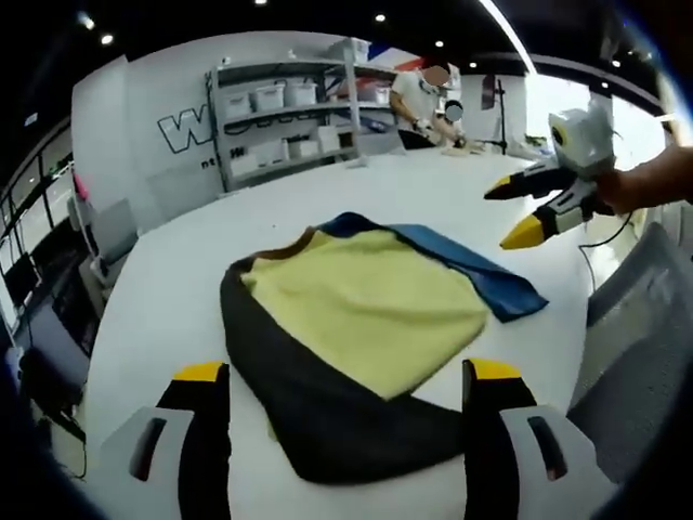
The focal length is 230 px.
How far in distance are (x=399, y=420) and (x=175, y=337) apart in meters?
0.289

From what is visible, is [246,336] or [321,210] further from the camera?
[321,210]

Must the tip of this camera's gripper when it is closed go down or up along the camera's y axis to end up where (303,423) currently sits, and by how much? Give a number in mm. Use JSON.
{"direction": "down", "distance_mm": 66}

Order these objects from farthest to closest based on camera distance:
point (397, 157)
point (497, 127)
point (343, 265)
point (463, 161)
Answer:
point (497, 127), point (397, 157), point (463, 161), point (343, 265)

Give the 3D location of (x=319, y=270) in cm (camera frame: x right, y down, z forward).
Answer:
(-4.4, 1.5, 32.6)

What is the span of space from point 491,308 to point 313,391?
0.211 metres

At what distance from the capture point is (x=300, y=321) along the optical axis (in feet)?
0.794

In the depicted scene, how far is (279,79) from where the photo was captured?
2.106m

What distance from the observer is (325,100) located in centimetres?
255.5

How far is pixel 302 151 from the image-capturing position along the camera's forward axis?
223.9cm

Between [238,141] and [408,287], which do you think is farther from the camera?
[238,141]

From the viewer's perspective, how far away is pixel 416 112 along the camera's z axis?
1526mm

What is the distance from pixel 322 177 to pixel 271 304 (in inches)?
30.43

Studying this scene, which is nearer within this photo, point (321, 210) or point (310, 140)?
point (321, 210)

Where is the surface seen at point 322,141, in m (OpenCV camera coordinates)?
(-0.315, -1.314, 2.305)

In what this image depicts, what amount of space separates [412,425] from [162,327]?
344 mm

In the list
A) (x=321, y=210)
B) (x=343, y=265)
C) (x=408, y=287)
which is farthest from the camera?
(x=321, y=210)

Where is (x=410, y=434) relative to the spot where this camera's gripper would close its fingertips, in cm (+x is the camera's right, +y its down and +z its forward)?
(4.4, 7.0, -0.4)

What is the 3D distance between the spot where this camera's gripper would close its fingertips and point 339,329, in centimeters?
10.7

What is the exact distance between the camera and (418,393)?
16.4 centimetres

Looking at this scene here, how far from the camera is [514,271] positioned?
0.906 ft

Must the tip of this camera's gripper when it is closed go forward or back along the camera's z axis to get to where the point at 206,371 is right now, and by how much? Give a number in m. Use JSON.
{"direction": "back", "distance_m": 0.047}

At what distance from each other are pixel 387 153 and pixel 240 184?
5.487 feet

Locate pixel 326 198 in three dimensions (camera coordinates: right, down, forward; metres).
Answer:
(-0.068, -0.172, 0.631)

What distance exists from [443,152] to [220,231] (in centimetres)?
140.9

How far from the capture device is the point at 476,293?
252mm

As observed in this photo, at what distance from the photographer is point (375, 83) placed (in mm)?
2792
